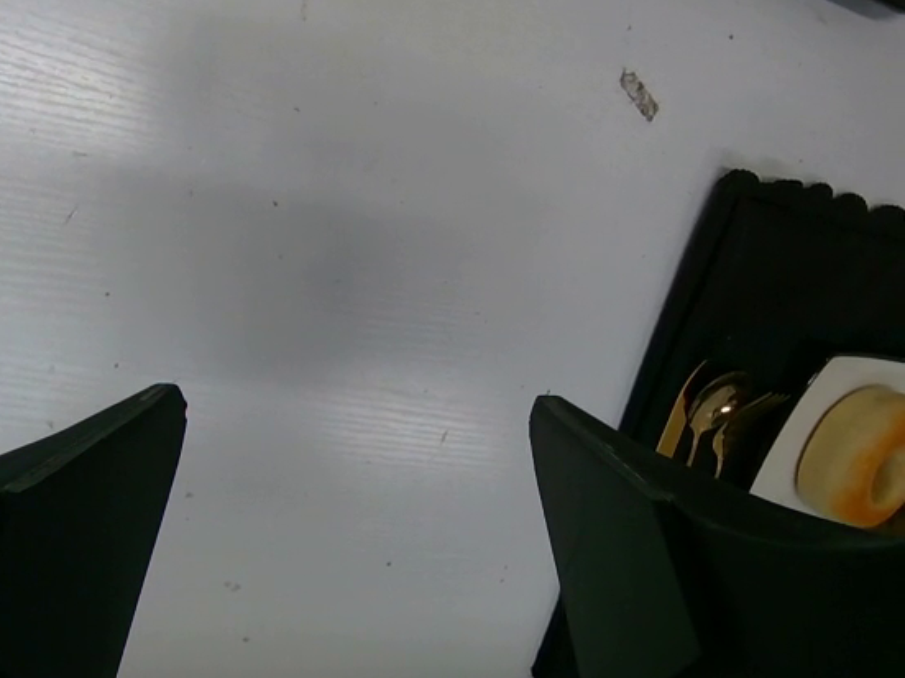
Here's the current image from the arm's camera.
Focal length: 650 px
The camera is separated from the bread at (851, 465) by 403 mm.
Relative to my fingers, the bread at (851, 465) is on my right.
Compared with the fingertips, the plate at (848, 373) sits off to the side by 303 mm right.
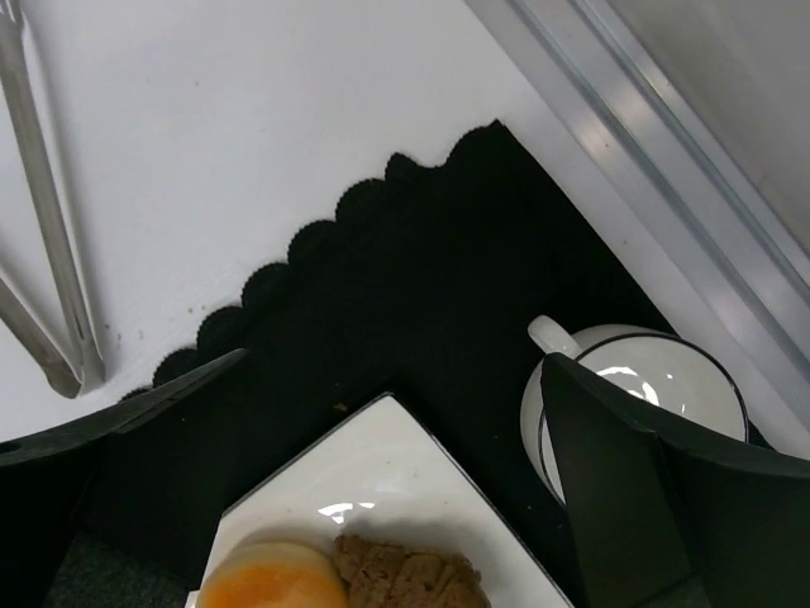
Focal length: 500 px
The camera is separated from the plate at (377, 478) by 284 mm.
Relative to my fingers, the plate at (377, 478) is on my left.
